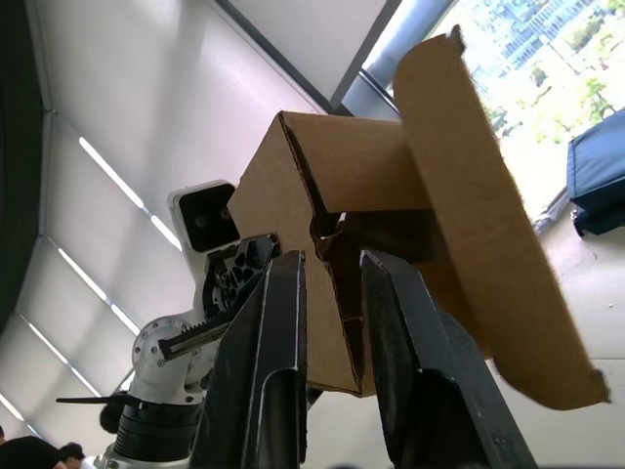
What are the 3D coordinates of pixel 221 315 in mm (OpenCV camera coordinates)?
(-50, 44, 207)

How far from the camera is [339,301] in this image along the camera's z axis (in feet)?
0.391

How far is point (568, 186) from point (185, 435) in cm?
46.3

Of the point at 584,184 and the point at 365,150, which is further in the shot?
the point at 584,184

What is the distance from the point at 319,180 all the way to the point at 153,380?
231 millimetres

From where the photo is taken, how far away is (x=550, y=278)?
0.079m

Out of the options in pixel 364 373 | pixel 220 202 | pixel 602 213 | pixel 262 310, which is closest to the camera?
pixel 262 310

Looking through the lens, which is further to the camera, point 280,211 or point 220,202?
point 220,202

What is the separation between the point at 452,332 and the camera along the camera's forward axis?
0.222 feet

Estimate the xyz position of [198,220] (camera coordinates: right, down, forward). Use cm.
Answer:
(-7.5, -0.8, 25.0)

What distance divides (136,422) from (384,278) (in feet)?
0.902

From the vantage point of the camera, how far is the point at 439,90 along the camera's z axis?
8.5cm

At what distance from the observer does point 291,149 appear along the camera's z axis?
12.0 centimetres

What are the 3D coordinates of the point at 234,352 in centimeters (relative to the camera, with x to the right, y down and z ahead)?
(-1.3, 2.0, 6.5)

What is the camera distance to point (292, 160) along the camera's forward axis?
0.394 ft

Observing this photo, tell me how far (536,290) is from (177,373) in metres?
0.263

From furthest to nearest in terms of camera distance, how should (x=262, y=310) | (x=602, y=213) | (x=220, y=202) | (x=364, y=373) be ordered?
(x=602, y=213) → (x=220, y=202) → (x=364, y=373) → (x=262, y=310)

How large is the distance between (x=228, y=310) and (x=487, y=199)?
162 mm

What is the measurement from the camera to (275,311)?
7.1 centimetres

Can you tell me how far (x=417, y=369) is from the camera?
0.199 feet

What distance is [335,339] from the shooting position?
0.116m

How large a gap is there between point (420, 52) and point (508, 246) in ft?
0.155

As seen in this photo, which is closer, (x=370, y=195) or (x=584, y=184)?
(x=370, y=195)
